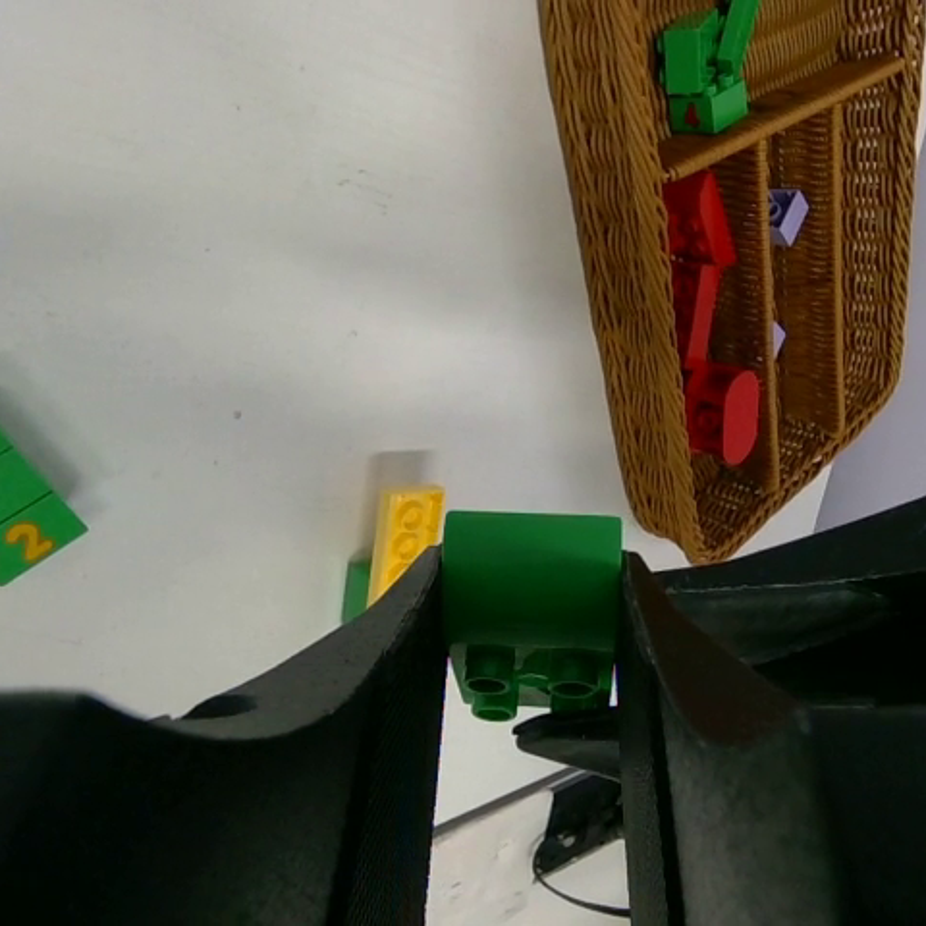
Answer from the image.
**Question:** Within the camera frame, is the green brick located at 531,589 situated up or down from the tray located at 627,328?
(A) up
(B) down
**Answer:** B

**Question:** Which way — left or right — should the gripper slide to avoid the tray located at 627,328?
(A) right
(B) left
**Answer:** B

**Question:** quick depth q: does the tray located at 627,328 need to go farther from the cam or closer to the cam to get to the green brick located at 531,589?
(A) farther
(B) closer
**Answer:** B

